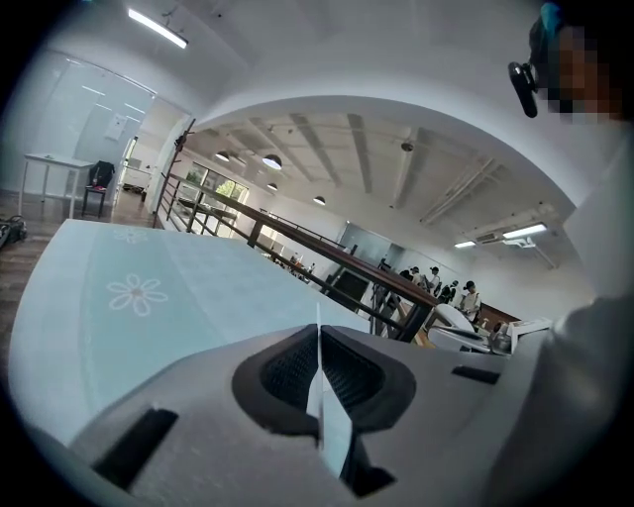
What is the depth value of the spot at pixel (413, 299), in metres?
0.71 meters.
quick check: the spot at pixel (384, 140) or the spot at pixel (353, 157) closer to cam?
The spot at pixel (384, 140).
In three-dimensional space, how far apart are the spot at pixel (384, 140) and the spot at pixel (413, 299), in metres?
3.88 meters.
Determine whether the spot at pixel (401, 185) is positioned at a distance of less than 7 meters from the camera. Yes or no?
Yes.
